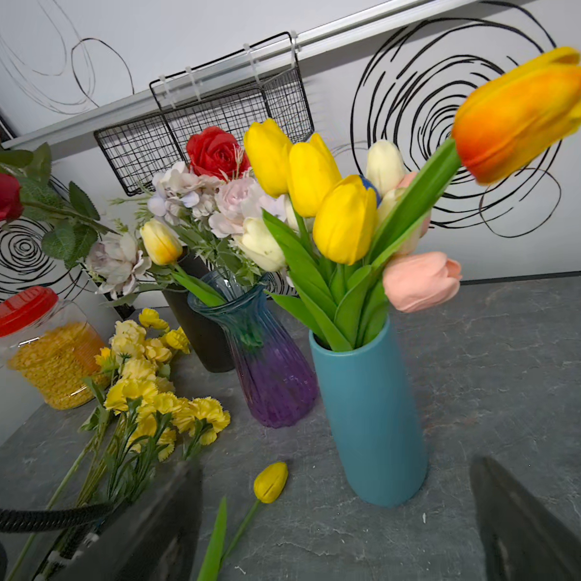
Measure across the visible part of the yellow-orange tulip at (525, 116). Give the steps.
Actual size: about 2.9 cm
Endpoints: (499, 77), (547, 149)
Apparent size = sqrt((547 - 499)^2 + (149 - 77)^2) = 87 px
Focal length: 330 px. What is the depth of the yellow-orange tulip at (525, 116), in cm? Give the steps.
Distance from the camera = focal length * actual size / apparent size = 330 * 2.9 / 87 = 11.0 cm
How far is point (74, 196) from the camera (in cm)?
36.7
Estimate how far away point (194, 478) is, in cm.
8.9
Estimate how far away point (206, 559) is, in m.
0.366
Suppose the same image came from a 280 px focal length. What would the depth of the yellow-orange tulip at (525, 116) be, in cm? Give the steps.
Distance from the camera = focal length * actual size / apparent size = 280 * 2.9 / 87 = 9.3 cm
